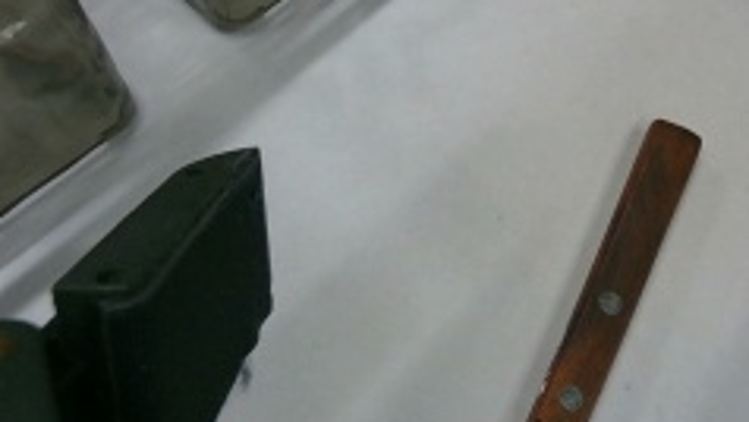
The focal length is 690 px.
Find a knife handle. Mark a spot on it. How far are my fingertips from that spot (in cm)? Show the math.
Where the fingertips would meet: pixel (517, 184), depth ≈ 11.4 cm
Knife handle: pixel (668, 149), depth ≈ 20.2 cm
Ahead = object depth - fingertip depth = 20.2 - 11.4 = 8.8 cm
Right of the fingertips ≈ 5.2 cm
Down from the fingertips ≈ -0.4 cm
Straight-line distance = √(ahead² + right² + down²) = √(8.8² + 5.2² + (-0.4)²) = 10.2 cm
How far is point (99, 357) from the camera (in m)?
0.064
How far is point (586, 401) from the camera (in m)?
0.168
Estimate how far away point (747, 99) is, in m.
0.225
